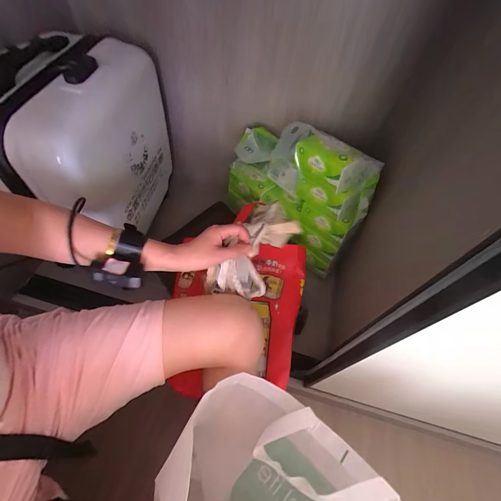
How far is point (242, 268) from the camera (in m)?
0.426
